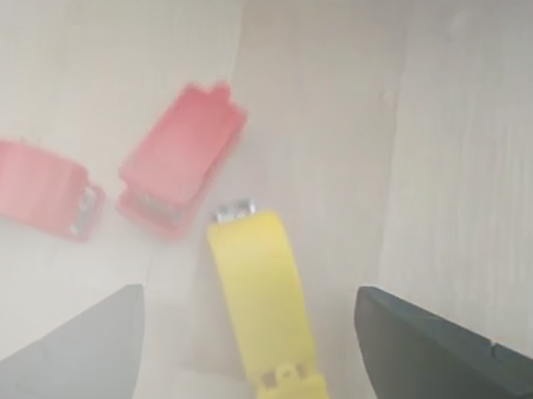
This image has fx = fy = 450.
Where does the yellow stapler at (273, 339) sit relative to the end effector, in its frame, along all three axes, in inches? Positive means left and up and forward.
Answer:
-0.1, -0.1, -0.4
